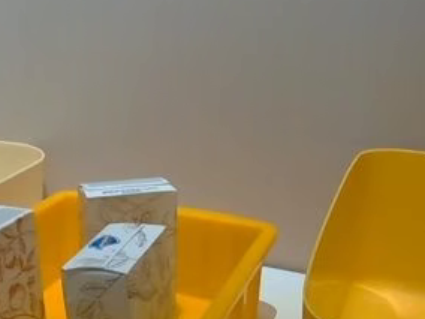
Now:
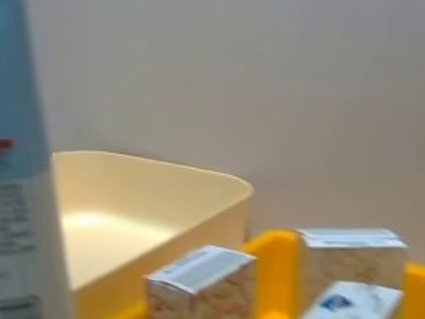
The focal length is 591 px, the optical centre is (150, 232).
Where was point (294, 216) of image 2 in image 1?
[86, 174]
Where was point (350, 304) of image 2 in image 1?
[117, 241]
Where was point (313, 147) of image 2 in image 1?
[99, 109]
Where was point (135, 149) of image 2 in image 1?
out of view
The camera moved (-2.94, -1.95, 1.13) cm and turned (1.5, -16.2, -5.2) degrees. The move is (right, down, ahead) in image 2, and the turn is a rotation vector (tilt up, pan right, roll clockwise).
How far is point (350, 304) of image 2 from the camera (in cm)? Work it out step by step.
In image 1: (117, 241)
Lens distortion: small
Without the rotation = (117, 241) rotated by (-1.5, 16.2, 5.2) degrees = (285, 262)
Parallax in x = 285 - 350 = -65 px
Pixels from centre = 285 - 150 = 135 px
Depth = (focal length × move right - pixels from centre × move ahead) / parallax = (591 × (-2.94) - 135 × 1.13) / (-65) = (-1737.54 - 152.55) / (-65) = -1890.09 / (-65) = 29.1 cm
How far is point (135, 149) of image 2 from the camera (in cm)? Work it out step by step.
In image 1: out of view, so can't triangulate
Depth by eye ≈ 66.3 cm
